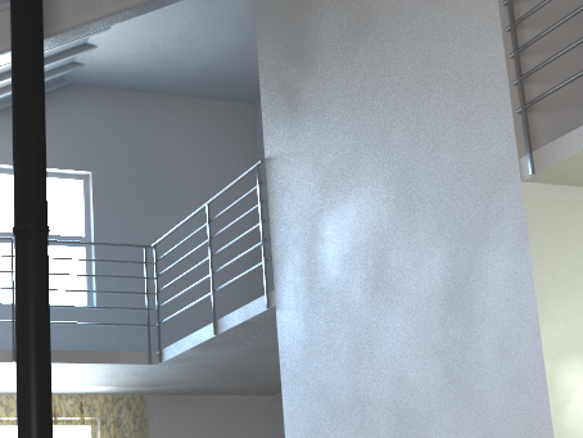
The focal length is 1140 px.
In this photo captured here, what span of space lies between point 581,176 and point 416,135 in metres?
1.08

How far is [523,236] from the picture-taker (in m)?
5.44

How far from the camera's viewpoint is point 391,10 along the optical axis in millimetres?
6632

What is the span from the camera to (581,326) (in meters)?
5.39

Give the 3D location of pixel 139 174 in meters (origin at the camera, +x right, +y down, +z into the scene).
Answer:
(-1.61, -0.48, 11.98)

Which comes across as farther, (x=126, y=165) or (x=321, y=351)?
(x=126, y=165)

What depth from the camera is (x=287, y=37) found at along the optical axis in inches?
307

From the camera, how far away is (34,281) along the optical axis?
7124 millimetres

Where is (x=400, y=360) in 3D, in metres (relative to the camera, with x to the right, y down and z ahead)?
(0.59, 0.77, 6.29)

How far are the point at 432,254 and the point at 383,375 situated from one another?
0.80 m

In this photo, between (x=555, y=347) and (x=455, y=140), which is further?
(x=455, y=140)

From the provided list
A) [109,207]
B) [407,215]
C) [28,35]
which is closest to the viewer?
[407,215]

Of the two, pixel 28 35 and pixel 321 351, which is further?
pixel 28 35

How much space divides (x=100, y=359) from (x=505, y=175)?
4.84m

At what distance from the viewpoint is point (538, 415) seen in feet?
17.2

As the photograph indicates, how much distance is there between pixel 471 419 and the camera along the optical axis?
5.68m

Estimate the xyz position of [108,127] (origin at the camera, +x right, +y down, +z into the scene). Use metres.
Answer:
(-1.93, -0.97, 11.97)

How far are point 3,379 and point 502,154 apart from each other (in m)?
5.78

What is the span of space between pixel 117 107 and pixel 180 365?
11.5ft

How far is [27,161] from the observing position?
24.1ft

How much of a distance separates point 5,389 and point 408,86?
5691 millimetres

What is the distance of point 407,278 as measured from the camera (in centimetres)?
628

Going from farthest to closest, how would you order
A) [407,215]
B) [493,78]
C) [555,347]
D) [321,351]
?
[321,351], [407,215], [493,78], [555,347]
